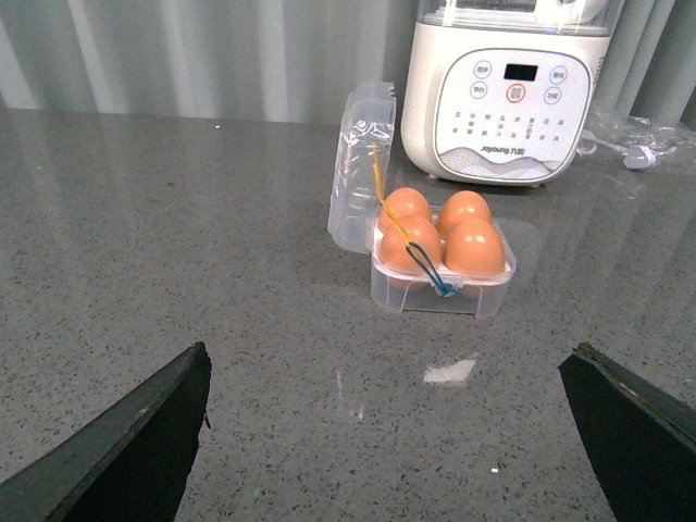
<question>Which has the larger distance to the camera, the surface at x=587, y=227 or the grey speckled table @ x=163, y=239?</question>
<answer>the surface at x=587, y=227</answer>
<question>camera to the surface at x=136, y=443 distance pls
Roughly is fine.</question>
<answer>7 centimeters</answer>
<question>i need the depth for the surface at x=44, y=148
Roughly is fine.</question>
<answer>58 centimeters</answer>
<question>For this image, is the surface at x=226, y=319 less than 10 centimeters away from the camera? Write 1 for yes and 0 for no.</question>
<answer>0</answer>
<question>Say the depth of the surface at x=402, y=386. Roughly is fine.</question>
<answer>25 centimeters</answer>
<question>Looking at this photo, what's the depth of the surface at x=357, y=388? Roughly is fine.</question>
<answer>25 centimeters</answer>
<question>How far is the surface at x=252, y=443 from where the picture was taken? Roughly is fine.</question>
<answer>21 centimeters</answer>
